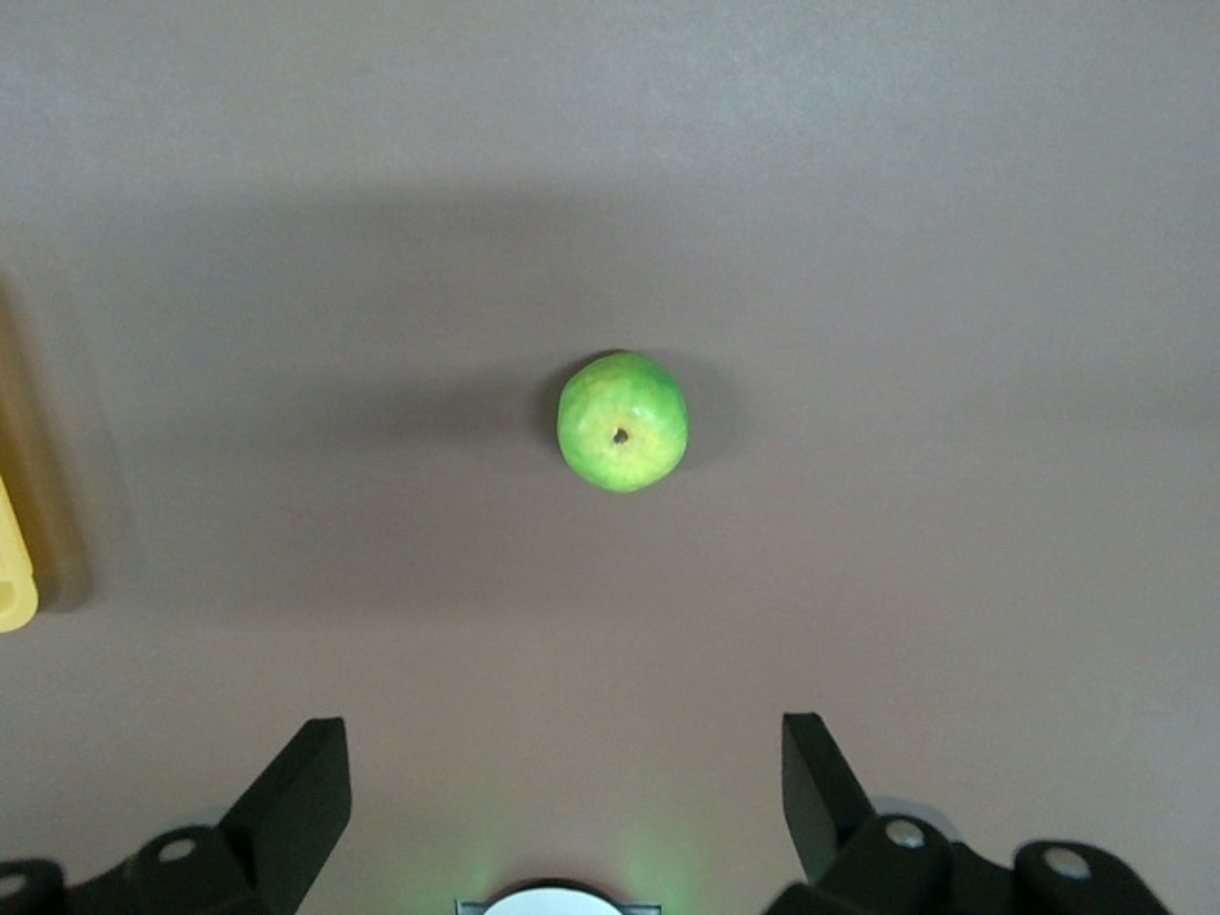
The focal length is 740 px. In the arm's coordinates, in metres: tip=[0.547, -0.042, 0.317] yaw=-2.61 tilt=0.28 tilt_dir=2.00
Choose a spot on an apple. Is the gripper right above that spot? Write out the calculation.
Apple: pixel (620, 422)
Spot straight below the gripper: (604, 379)
Offset right in the picture: about 0.010 m
Offset up in the picture: about -0.021 m
Picture right, in the arm's axes = (cos(yaw), sin(yaw)) = (cos(-2.61), sin(-2.61)) = (-0.862, -0.507)
Picture up, in the arm's axes = (-sin(yaw), cos(yaw)) = (0.507, -0.862)
Move = offset right * picture right + offset up * picture up = 0.010 * (-0.862, -0.507) + (-0.021) * (0.507, -0.862) = (-0.019, 0.013) m
Goal = tip + move = (0.547, -0.042) + (-0.019, 0.013) = (0.528, -0.029) m
Distance to move = sqrt((-0.019)^2 + 0.013^2) = 0.023 m
Lined up (within 0.02 m)? 0.023 >= 0.02, so no
